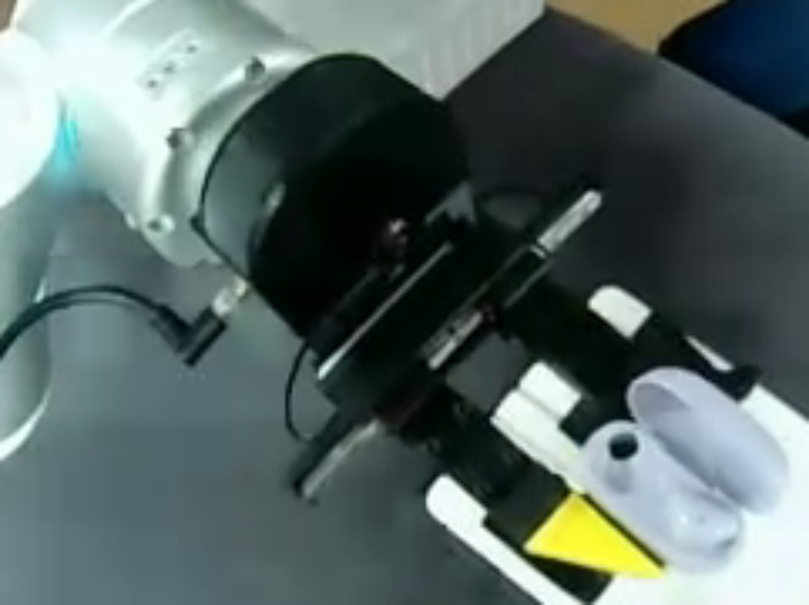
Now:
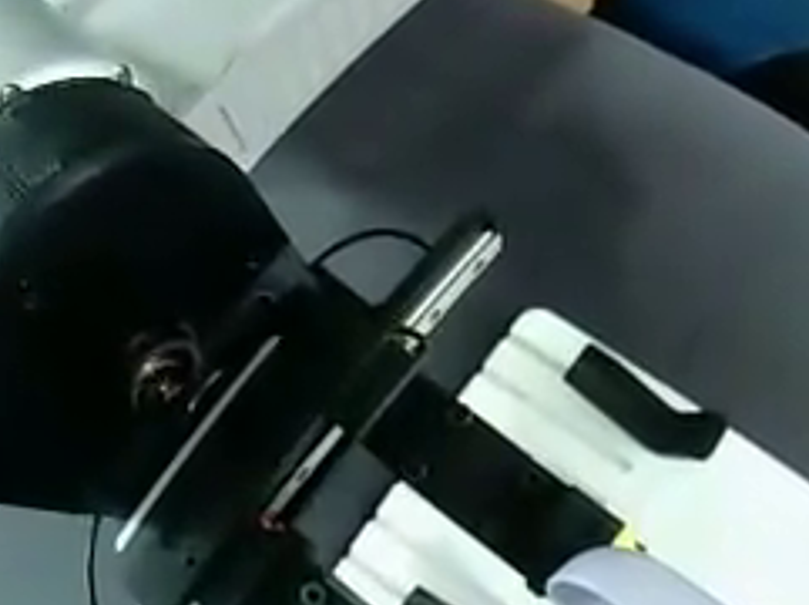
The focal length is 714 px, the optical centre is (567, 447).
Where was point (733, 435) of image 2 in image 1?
[762, 390]
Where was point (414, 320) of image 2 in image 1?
[542, 241]
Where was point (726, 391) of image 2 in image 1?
[760, 358]
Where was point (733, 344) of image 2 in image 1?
[769, 323]
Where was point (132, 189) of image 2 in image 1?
[407, 114]
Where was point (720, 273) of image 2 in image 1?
[760, 267]
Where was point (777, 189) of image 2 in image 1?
out of view
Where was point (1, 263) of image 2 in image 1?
[336, 135]
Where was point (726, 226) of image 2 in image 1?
[766, 231]
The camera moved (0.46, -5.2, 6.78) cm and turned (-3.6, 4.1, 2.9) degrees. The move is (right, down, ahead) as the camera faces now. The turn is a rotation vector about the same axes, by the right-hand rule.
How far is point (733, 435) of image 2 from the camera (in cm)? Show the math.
Match in image 1: (762, 390)
Lens distortion: small
Corrected for the turn = (762, 390) rotated by (3.6, -4.1, -2.9) degrees = (705, 337)
Disparity in y = 337 - 435 = -98 px
Pixels from centre = 337 - 447 = -110 px
Depth = (focal length * move down - pixels from centre * move ahead) / disparity = (714 * (-5.2) - (-110) * 6.78) / (-98) = (-3712.8 - (-745.8)) / (-98) = -2967 / (-98) = 30.3 cm
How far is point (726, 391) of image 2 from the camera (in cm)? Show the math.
Match in image 1: (760, 358)
Lens distortion: small
Corrected for the turn = (760, 358) rotated by (3.6, -4.1, -2.9) degrees = (702, 306)
Disparity in y = 306 - 391 = -85 px
Pixels from centre = 306 - 447 = -141 px
Depth = (focal length * move down - pixels from centre * move ahead) / disparity = (714 * (-5.2) - (-141) * 6.78) / (-85) = (-3712.8 - (-955.98)) / (-85) = -2756.82 / (-85) = 32.4 cm
